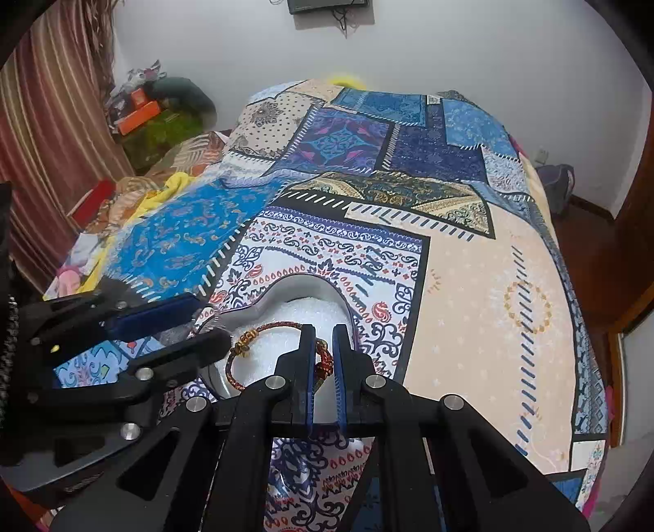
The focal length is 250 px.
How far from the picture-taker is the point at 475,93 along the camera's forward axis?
0.89m

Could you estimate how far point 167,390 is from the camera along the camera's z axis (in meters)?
0.09

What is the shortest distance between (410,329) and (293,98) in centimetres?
62.3

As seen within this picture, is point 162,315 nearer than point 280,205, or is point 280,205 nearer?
point 162,315

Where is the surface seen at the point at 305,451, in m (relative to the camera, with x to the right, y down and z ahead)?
(-0.007, 0.105, 0.119)

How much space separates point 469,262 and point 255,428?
0.715 ft

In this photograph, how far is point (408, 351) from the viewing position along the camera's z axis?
160 millimetres

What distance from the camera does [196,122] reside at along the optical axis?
1.41 meters

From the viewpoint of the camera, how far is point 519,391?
0.12 m

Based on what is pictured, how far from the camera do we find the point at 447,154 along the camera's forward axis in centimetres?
44.4

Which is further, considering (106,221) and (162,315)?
(106,221)

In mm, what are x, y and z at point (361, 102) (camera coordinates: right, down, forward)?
(122, -471, 591)

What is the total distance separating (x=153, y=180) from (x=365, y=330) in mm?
1088

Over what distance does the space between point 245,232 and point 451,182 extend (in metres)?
0.34

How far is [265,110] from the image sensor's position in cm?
52.2

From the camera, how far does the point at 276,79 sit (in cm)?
116.1

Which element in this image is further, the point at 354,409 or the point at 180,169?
the point at 180,169
